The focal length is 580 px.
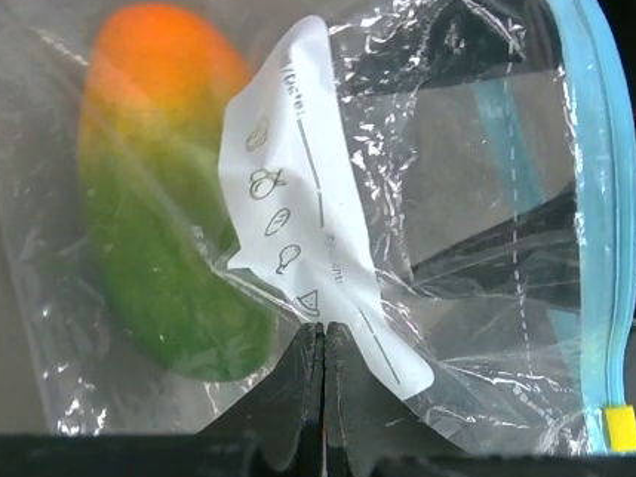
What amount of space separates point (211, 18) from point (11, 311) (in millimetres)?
137

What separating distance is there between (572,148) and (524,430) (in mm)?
77

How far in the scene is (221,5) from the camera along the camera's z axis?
24.4cm

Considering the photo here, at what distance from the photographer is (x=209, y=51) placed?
19.7 centimetres

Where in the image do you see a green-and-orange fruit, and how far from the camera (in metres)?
(165, 188), 0.185 metres

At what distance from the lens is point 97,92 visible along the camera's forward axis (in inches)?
7.70

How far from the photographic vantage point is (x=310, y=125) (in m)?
0.143

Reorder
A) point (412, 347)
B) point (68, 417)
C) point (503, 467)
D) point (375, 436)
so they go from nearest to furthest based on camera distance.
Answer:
point (503, 467), point (375, 436), point (412, 347), point (68, 417)

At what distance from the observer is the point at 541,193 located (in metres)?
0.136

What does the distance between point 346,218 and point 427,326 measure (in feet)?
0.124

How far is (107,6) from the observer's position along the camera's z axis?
0.717 feet

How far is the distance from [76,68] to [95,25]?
0.020 meters

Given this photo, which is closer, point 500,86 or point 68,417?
point 500,86

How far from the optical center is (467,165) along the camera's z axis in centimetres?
14.7

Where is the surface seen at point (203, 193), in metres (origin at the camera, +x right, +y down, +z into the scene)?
(-0.036, -0.014, 0.182)

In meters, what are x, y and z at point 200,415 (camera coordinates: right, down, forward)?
(-0.041, 0.062, 0.200)

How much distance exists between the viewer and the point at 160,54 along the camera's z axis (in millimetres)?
191

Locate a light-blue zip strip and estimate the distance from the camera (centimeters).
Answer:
(595, 203), 13.0 centimeters
